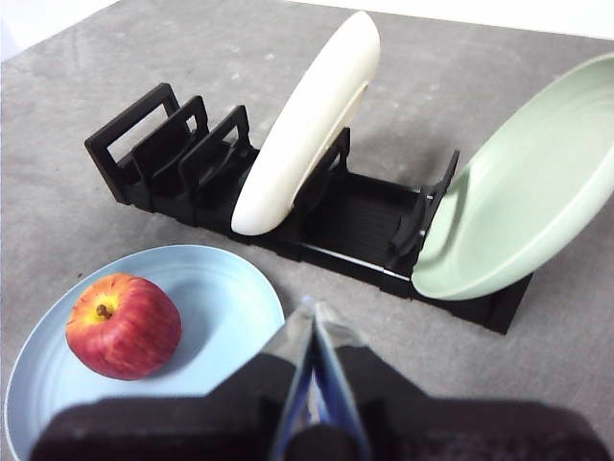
### To drag the apple toward the middle of the image, which side of it do you hold, right or left?
Right.

### If the camera rolled a full turn around its lens axis, which side of the image would the apple be on, right or left?
Left.

